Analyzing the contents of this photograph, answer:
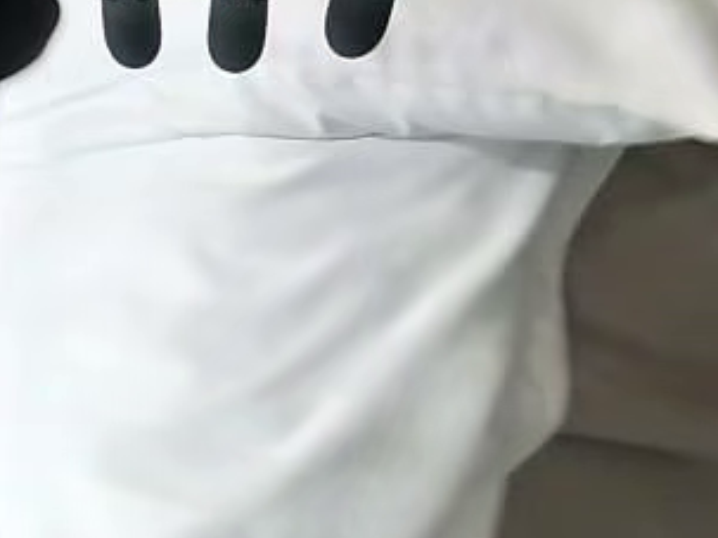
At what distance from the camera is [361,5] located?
152 mm

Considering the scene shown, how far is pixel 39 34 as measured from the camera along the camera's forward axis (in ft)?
0.179

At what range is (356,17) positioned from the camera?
0.155 meters

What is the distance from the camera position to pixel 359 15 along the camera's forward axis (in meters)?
0.155
